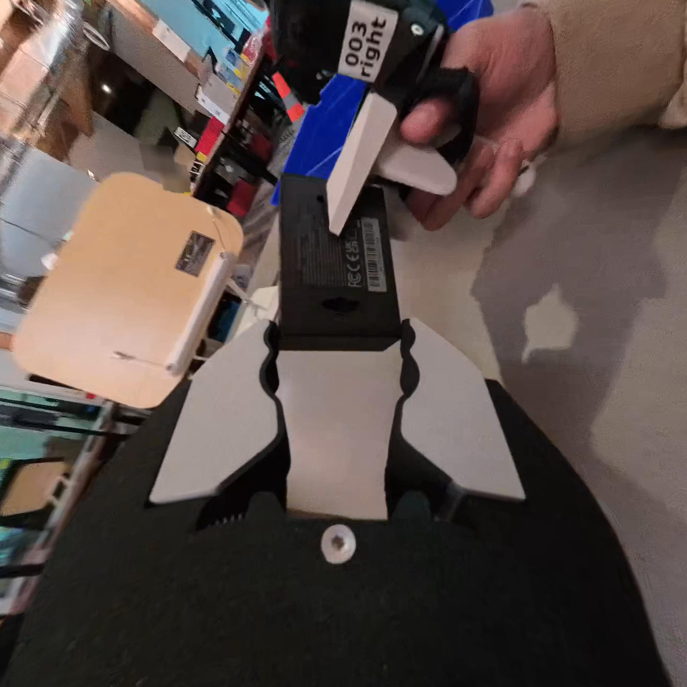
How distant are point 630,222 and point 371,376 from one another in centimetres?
22.9

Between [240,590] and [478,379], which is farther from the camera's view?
[478,379]

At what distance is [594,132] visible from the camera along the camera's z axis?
0.18 m

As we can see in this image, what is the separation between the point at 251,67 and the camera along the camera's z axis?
2368 millimetres

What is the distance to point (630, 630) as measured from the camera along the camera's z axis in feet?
0.14

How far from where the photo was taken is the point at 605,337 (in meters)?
0.18

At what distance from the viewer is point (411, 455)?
0.225 feet

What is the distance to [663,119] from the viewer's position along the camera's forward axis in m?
0.18

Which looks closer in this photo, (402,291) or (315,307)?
(315,307)

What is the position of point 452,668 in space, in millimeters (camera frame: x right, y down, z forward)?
(14, 42, 37)

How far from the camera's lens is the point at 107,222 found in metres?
0.45

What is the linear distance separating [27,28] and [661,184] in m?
7.07

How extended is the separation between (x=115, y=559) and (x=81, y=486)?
2589 millimetres

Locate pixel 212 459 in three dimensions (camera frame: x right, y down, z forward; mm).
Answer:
(-30, 27, 67)

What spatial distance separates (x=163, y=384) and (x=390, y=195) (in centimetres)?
43.3

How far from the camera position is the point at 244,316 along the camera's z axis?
2.180 feet

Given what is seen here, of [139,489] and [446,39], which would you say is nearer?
[139,489]
